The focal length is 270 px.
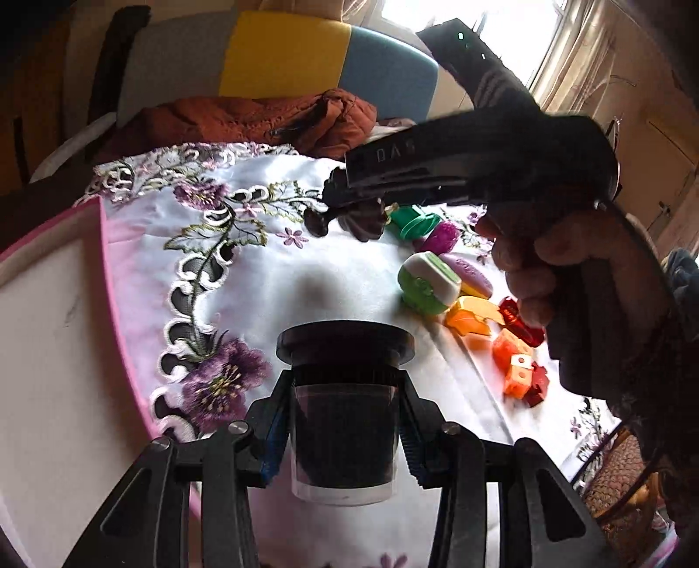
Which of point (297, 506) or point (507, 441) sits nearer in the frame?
point (297, 506)

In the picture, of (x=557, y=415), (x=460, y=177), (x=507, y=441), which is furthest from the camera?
(x=557, y=415)

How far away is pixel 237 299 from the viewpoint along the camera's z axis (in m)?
0.182

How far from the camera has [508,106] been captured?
0.065 meters

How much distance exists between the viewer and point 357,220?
0.183m

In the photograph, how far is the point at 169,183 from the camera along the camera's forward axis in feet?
0.781

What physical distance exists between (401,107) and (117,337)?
3.426 ft

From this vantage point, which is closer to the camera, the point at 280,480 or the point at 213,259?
the point at 280,480

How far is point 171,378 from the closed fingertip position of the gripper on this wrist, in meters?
0.102

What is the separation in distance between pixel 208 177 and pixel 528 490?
0.367m

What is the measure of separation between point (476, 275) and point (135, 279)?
317 millimetres

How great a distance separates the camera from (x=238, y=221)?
0.770 feet

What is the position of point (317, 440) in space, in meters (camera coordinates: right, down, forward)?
(-0.009, 0.047, 0.085)

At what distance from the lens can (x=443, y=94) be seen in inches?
38.37

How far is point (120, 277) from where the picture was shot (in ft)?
0.510

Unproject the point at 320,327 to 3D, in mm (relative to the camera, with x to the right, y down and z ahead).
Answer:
(-8, 8, 92)

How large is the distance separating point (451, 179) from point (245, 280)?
15.6 cm

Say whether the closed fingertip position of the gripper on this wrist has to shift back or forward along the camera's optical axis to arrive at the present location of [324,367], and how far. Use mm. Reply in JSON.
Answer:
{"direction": "back", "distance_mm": 38}

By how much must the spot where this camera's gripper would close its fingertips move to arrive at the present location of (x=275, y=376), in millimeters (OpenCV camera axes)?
(-40, 8, 23)

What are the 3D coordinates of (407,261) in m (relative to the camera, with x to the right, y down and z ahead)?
(0.050, -0.034, 0.206)

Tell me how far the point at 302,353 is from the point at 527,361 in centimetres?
22.0

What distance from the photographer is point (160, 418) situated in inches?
4.48

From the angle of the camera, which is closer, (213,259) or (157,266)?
(157,266)

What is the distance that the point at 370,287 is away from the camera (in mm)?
230

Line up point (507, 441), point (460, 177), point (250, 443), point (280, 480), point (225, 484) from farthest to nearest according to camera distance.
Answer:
point (507, 441) → point (280, 480) → point (460, 177) → point (250, 443) → point (225, 484)

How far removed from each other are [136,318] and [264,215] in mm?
156

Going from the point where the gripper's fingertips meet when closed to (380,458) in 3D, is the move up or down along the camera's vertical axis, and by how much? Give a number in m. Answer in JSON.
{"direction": "down", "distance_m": 0.020}
